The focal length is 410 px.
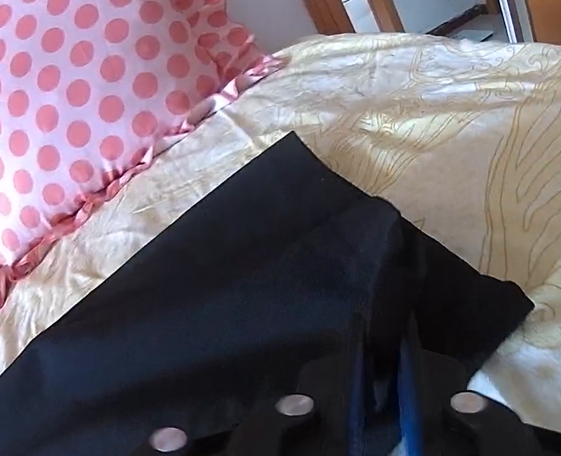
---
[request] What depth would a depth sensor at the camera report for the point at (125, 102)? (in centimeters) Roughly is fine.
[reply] approx. 41 centimeters
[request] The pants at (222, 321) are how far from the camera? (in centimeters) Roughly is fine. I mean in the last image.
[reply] approx. 17 centimeters
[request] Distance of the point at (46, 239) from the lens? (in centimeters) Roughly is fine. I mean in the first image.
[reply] approx. 43 centimeters
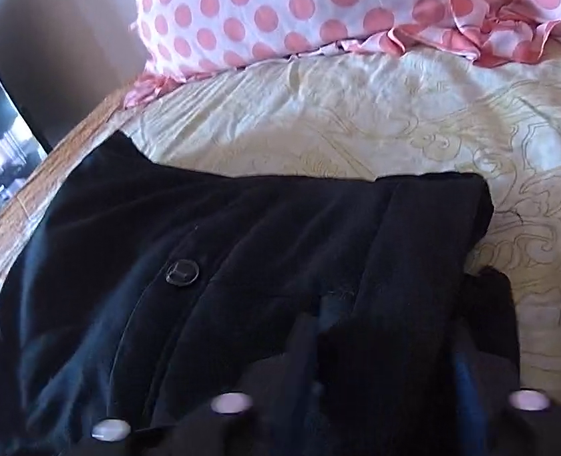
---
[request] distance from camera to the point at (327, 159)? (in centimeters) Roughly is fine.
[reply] approx. 25 centimeters
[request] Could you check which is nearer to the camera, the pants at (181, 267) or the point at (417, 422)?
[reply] the point at (417, 422)
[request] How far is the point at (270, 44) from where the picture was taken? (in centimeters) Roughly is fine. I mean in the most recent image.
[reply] approx. 39 centimeters
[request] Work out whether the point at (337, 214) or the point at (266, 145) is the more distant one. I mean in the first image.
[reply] the point at (266, 145)
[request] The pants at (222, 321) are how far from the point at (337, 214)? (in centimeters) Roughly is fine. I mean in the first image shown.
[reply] approx. 7 centimeters
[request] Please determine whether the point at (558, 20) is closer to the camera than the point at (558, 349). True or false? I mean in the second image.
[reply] false
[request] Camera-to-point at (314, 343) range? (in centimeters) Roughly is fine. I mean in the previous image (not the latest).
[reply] approx. 14 centimeters
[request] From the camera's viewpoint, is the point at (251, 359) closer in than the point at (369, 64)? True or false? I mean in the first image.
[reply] true
